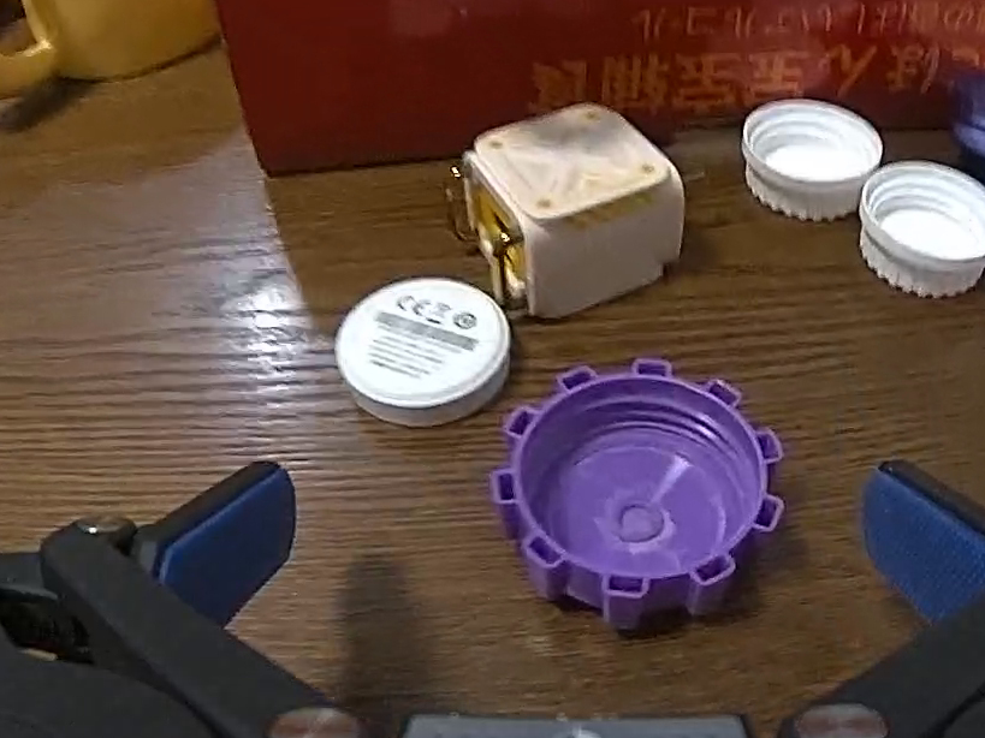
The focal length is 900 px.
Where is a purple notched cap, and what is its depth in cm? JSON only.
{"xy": [636, 512], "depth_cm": 16.4}
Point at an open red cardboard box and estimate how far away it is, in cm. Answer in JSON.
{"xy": [706, 49], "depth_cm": 25.8}
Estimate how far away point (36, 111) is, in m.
0.317
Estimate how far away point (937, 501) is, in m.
0.115
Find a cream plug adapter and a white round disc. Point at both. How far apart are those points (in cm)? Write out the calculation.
Cream plug adapter: at (580, 218), depth ≈ 20.7 cm
White round disc: at (423, 350), depth ≈ 20.4 cm
Gap across the image ≈ 4.7 cm
Depth gap = 20.7 − 20.4 = 0.3 cm
Total distance = √(gap across the image² + depth gap²) = √(4.7² + 0.3²) = 4.7 cm
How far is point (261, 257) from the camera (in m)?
0.244
